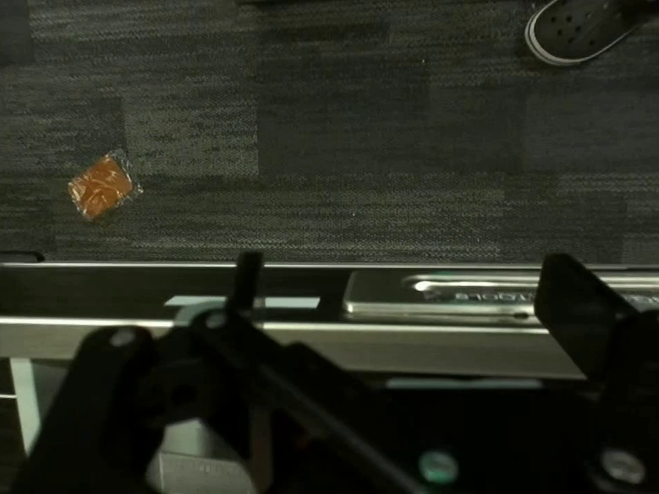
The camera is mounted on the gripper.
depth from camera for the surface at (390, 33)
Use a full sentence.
Looking through the camera, the surface at (390, 33) is about 1.078 meters away.
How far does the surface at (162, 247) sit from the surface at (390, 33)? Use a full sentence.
The actual distance between the surface at (390, 33) and the surface at (162, 247) is close to 0.729 meters.
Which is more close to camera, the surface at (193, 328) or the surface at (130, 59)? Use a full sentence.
Of the surface at (193, 328) and the surface at (130, 59), the lower depth value goes to the surface at (193, 328).
